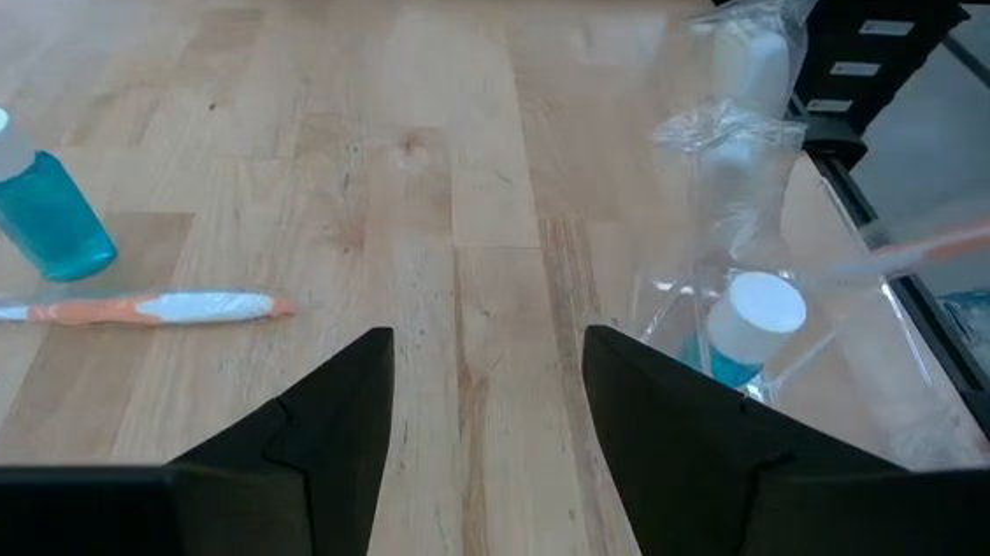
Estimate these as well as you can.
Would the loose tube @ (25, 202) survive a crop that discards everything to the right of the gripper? yes
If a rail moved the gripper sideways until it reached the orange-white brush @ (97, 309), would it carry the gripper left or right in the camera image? left
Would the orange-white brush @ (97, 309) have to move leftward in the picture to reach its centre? no
